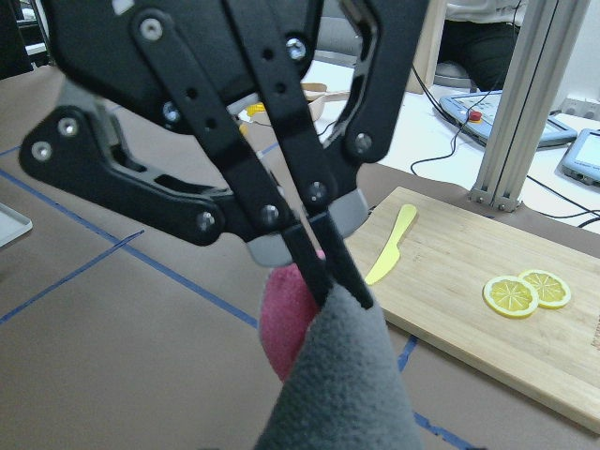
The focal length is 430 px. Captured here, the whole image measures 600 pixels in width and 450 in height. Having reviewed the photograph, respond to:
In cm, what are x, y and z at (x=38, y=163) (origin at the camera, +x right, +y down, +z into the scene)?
(-8.1, -1.8, 13.3)

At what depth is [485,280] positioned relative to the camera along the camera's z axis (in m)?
0.522

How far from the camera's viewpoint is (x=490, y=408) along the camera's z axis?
0.411 metres

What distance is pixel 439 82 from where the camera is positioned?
1387 mm

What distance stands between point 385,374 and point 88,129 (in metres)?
0.125

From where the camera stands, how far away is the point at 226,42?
0.412ft

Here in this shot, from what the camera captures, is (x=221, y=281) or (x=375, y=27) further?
(x=221, y=281)

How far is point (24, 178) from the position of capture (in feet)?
2.424

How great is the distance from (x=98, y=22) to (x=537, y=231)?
2.085 ft

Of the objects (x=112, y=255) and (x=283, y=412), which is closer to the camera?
(x=283, y=412)

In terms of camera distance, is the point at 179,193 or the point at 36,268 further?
the point at 36,268

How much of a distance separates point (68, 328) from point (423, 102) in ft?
3.580

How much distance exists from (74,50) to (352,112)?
8.4 centimetres

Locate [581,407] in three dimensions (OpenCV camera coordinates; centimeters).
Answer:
(25.7, 16.9, 39.5)

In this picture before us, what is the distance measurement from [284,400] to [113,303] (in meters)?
0.429

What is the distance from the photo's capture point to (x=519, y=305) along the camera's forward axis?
0.485 metres

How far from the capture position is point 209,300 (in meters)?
0.519

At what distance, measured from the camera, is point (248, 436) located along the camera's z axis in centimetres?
39.1

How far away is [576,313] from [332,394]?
45.4 cm

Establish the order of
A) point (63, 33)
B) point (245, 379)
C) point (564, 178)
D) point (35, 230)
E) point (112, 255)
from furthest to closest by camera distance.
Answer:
point (564, 178) > point (35, 230) > point (112, 255) > point (245, 379) > point (63, 33)

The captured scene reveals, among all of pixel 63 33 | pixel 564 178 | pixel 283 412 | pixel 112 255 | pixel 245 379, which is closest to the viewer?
pixel 63 33

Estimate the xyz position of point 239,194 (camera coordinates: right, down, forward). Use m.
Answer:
(-0.021, -0.010, 0.145)

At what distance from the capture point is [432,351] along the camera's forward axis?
46.2 cm
